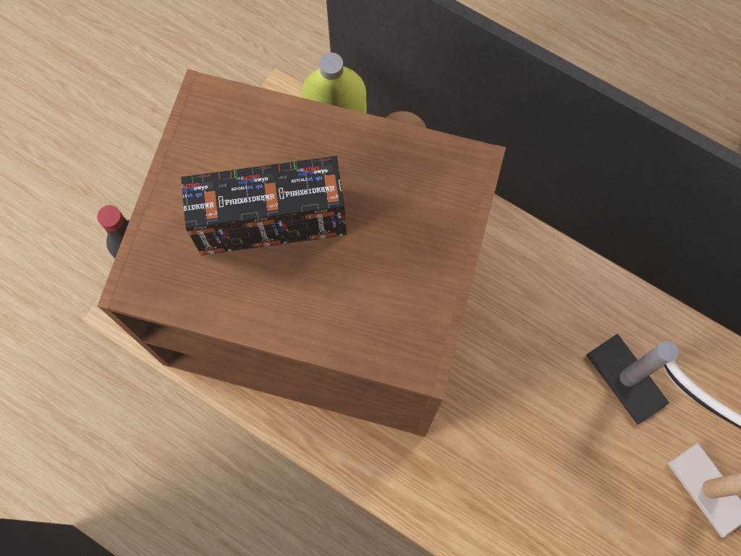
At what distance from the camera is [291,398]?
127.7 cm

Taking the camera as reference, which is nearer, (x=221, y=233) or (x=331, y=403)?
(x=221, y=233)

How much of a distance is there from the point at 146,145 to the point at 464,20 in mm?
1036

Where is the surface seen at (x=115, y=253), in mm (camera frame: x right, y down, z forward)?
(-349, -33, 1201)

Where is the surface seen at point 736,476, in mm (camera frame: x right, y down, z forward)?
(471, 255, 1128)

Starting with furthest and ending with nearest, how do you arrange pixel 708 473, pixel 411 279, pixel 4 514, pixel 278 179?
pixel 4 514 > pixel 708 473 > pixel 411 279 > pixel 278 179

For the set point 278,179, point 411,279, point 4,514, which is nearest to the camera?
point 278,179

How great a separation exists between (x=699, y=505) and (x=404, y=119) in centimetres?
69.5

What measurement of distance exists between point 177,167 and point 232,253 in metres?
0.129

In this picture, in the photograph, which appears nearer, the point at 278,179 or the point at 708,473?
the point at 278,179

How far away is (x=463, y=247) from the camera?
1.012 meters

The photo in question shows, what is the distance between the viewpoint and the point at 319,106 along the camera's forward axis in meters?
1.066

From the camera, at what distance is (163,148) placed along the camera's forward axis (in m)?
1.049

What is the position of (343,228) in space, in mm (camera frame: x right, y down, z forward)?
(-31, -56, 993)

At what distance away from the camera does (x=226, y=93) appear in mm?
1072

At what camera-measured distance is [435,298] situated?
994mm

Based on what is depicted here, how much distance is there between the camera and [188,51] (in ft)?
7.179

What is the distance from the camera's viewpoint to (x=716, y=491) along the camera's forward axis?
3.897ft

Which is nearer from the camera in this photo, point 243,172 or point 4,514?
point 243,172

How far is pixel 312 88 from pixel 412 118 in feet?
0.681

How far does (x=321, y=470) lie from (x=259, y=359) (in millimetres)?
225

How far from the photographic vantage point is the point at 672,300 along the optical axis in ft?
4.377

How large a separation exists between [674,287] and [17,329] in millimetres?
1413
